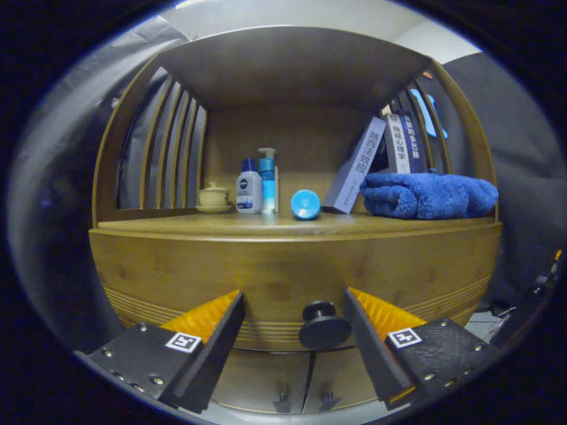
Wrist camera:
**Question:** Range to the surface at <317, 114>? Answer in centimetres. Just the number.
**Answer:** 49.8

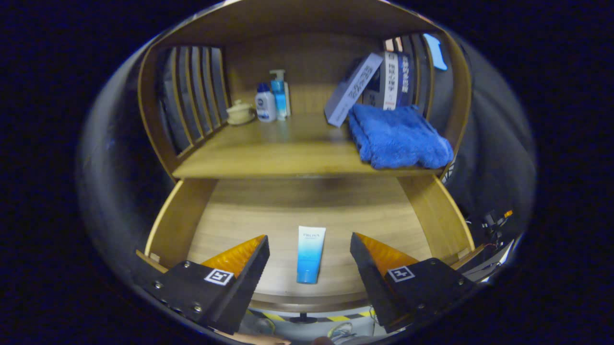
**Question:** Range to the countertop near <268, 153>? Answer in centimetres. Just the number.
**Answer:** 27.0

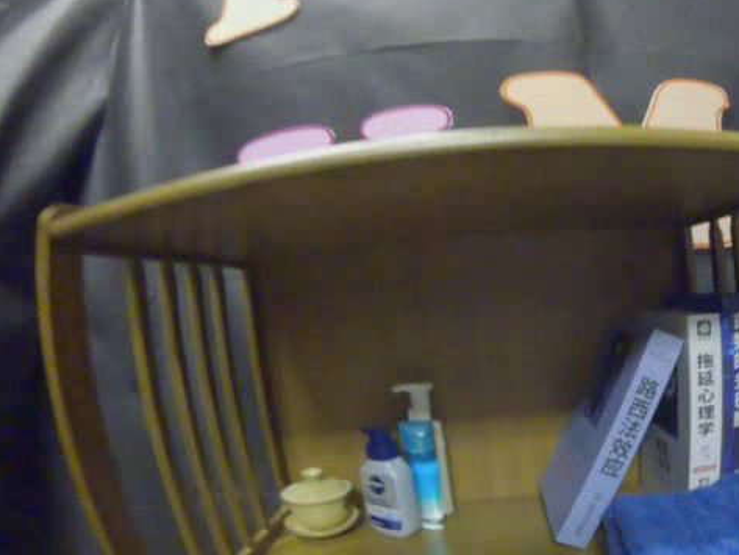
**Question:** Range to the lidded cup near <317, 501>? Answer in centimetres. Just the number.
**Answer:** 50.0

